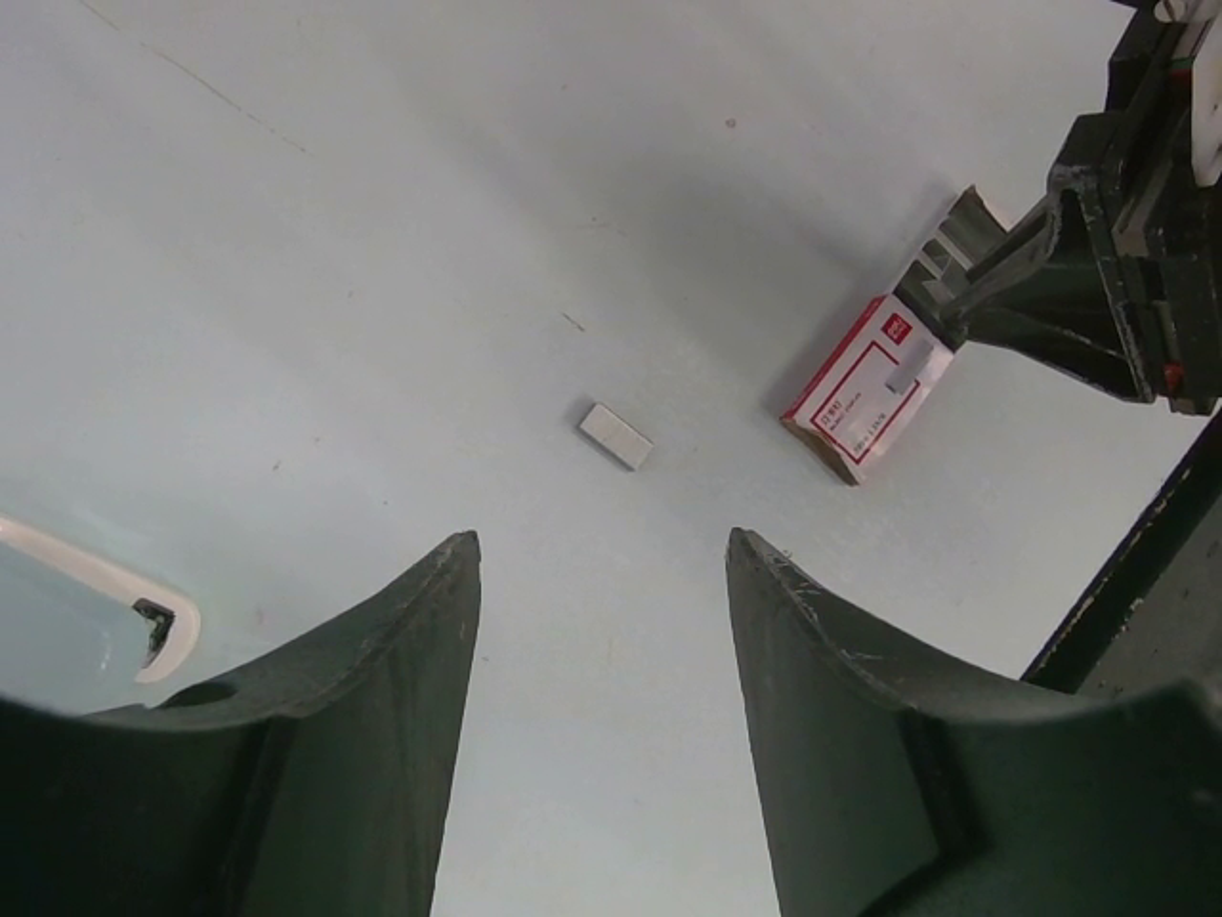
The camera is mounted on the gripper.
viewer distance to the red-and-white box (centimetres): 29.6
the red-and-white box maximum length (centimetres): 7.0
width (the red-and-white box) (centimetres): 4.0
